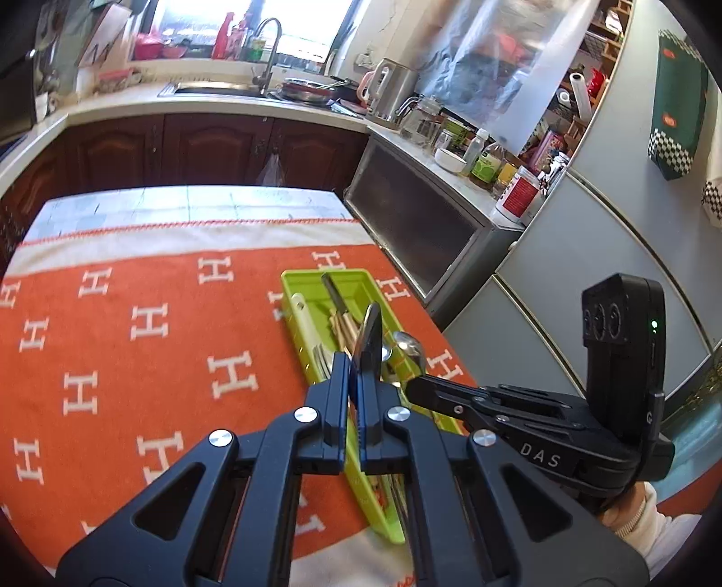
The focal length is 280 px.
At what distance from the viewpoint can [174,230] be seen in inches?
13.81

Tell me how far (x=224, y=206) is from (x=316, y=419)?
0.45 meters

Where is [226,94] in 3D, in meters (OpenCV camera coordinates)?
(-0.452, -0.675, 0.746)

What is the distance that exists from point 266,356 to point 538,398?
0.26 meters

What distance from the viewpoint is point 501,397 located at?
155mm

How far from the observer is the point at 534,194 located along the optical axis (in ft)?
2.05

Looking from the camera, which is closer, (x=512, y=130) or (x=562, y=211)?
(x=562, y=211)

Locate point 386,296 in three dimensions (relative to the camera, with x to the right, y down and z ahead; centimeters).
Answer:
(5.0, 1.9, 42.0)

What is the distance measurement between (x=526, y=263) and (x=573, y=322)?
186mm

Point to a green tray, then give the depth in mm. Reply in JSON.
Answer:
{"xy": [315, 273], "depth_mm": 330}

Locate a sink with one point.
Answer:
(216, 90)

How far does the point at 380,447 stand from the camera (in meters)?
0.07

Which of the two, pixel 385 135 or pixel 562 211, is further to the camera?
pixel 385 135

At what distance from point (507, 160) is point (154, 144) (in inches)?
44.98

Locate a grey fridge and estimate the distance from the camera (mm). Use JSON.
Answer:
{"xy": [586, 252], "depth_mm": 436}

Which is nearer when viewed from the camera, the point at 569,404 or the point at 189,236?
the point at 569,404

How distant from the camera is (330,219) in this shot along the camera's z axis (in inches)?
20.43

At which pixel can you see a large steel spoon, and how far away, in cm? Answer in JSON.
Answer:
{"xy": [368, 331], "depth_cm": 12.0}

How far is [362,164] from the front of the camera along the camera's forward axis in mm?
1007

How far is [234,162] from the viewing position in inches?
31.87

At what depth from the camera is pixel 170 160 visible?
0.67m
